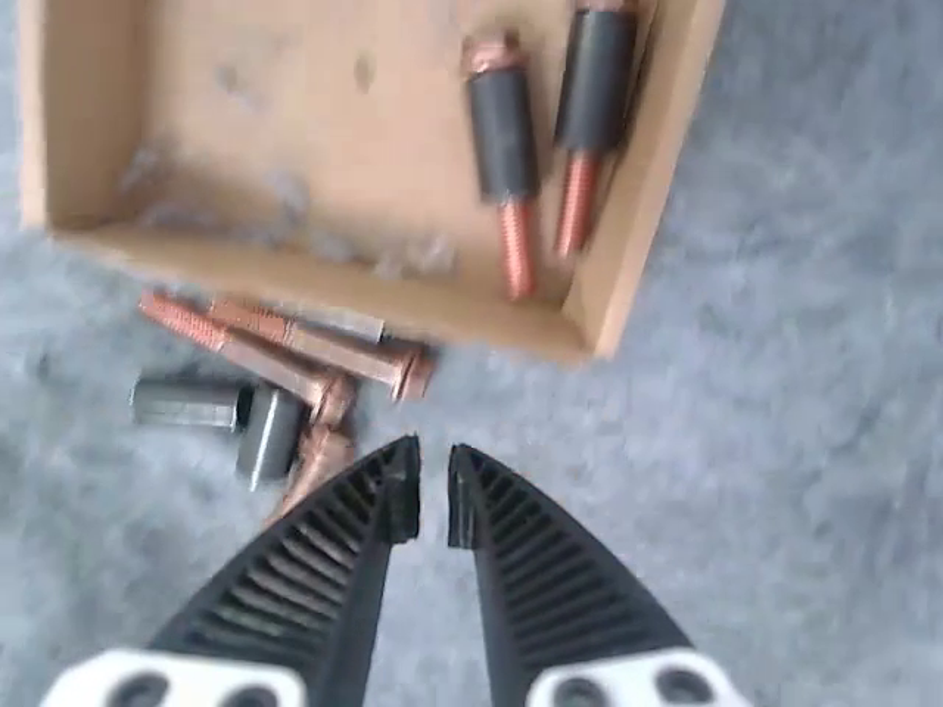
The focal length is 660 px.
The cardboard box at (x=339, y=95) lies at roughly 0.19 metres from the camera.
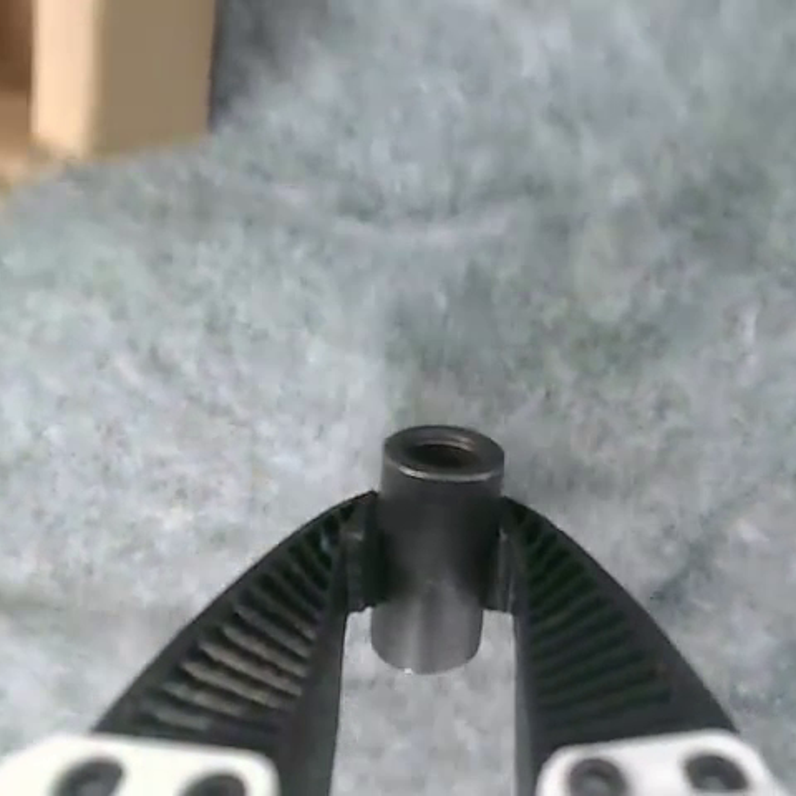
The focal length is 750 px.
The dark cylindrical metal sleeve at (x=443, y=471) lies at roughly 0.11 metres from the camera.
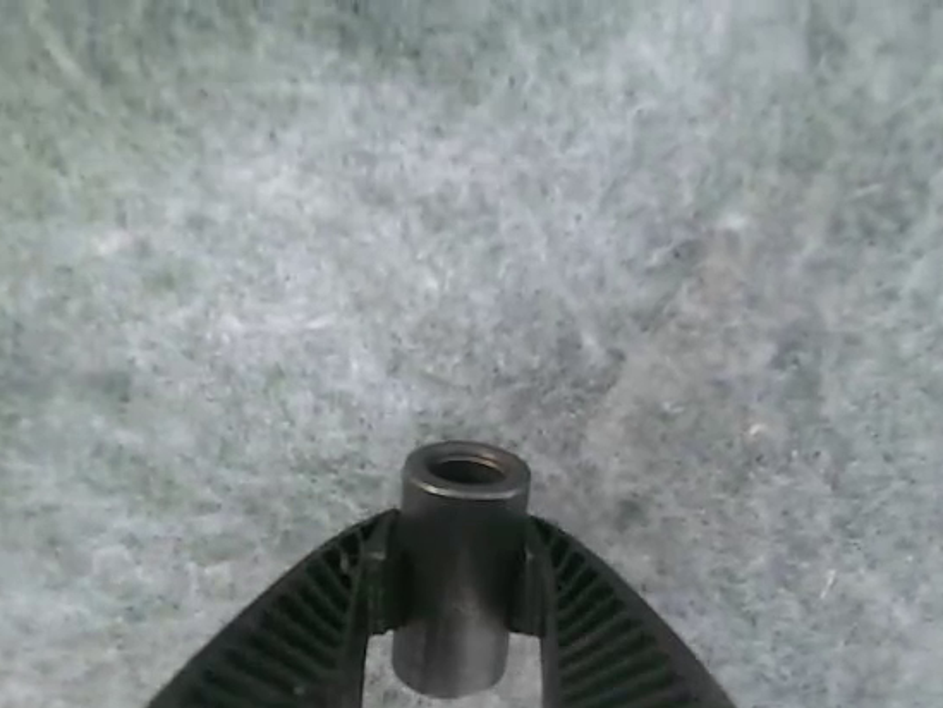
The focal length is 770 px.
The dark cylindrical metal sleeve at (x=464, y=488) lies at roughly 0.11 metres from the camera.
